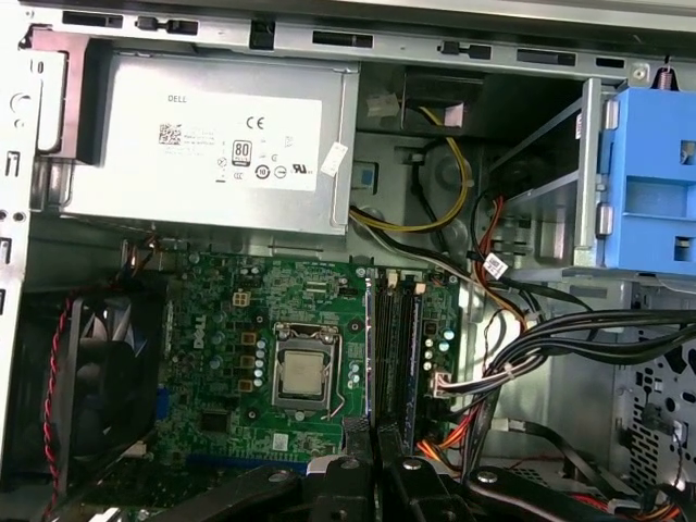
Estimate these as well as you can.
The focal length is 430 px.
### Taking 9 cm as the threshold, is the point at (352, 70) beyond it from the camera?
yes

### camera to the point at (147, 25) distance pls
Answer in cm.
approximately 19.0 cm

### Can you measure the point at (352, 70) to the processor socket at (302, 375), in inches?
approximately 8.8 in

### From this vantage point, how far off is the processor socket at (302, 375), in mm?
approximately 331 mm

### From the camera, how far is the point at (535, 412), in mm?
approximately 354 mm

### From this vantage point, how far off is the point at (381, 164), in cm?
approximately 35.2 cm

